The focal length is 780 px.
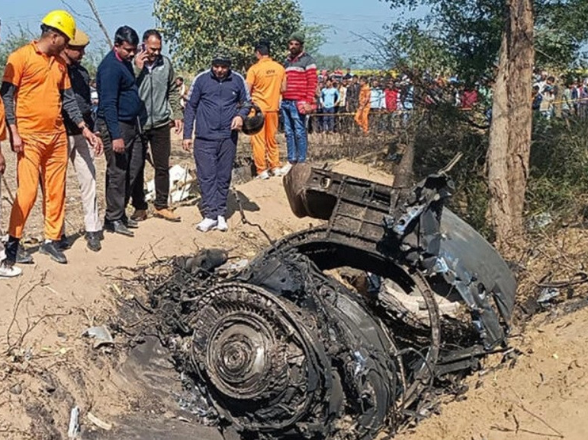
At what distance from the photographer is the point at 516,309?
20.4ft

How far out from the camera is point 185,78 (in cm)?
2216

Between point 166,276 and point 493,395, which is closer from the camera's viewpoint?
point 493,395

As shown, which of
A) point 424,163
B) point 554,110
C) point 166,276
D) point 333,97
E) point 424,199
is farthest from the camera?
point 333,97

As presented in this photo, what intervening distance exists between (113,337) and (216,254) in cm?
112

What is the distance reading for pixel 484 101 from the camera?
11988mm

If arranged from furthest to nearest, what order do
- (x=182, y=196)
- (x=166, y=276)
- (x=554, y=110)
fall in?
(x=554, y=110)
(x=182, y=196)
(x=166, y=276)

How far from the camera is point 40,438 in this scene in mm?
4716

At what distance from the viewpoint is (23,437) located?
182 inches

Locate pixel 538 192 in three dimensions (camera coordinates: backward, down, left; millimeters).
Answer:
(-10495, -366, -3215)

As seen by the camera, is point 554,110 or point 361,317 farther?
point 554,110

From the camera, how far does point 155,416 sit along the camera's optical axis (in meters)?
5.46

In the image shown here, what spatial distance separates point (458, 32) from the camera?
1224 cm

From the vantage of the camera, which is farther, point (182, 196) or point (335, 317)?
point (182, 196)

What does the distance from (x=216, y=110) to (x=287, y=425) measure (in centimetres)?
435

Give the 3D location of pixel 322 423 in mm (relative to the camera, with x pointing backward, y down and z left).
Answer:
(-4842, 1255, -172)

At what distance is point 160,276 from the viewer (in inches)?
277

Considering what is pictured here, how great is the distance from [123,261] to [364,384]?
3261mm

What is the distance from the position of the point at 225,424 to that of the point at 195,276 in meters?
1.46

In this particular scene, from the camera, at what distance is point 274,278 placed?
514 centimetres

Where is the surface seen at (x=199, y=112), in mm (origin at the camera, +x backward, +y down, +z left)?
(-8499, -1174, 1029)

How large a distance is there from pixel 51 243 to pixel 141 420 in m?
2.21

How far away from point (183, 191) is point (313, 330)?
207 inches
